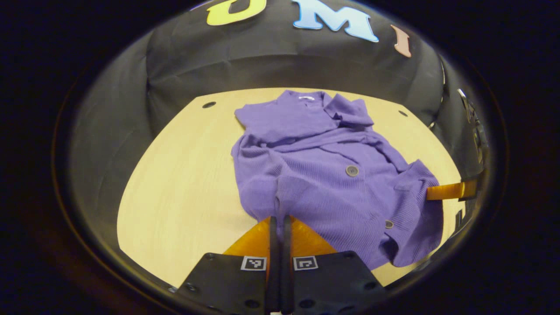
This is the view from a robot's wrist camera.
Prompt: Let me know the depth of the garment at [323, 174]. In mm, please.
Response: 209

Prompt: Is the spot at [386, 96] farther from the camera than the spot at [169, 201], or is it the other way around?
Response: spot at [386, 96]

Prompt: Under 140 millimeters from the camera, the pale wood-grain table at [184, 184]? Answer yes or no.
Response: no

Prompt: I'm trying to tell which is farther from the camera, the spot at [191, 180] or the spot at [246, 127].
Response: spot at [246, 127]

